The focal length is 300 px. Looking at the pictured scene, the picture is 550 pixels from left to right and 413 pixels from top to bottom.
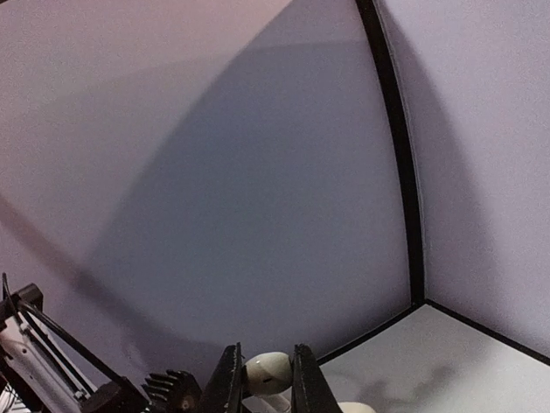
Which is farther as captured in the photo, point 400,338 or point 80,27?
point 400,338

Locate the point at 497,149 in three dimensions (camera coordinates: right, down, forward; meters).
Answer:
(0.406, -0.104, 0.434)

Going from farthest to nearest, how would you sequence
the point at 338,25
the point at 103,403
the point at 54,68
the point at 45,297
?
the point at 338,25 → the point at 45,297 → the point at 54,68 → the point at 103,403

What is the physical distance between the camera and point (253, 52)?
1.711ft

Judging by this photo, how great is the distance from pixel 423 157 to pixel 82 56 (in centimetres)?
73.8

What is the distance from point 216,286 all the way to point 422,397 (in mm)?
459

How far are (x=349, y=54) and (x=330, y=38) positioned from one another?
57mm

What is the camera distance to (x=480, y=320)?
570 millimetres

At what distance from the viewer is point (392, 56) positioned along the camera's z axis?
599mm

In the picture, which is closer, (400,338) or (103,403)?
(103,403)

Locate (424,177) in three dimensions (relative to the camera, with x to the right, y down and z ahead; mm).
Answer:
(353, -69, 646)

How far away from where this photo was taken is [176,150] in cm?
50.1

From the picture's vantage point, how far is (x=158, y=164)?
19.44 inches

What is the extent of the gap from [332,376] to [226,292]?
294 millimetres

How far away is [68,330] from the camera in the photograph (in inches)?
18.33

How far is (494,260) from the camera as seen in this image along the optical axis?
0.506 meters

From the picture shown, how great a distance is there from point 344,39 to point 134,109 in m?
0.468

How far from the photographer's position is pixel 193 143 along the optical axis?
51.0 cm

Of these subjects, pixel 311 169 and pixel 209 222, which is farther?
pixel 311 169

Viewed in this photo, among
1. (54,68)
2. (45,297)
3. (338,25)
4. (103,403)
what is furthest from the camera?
(338,25)

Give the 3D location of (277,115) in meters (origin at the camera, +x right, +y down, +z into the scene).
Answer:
(0.005, -0.176, 0.559)

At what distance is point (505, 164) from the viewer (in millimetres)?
427

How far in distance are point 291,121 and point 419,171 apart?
33.5cm
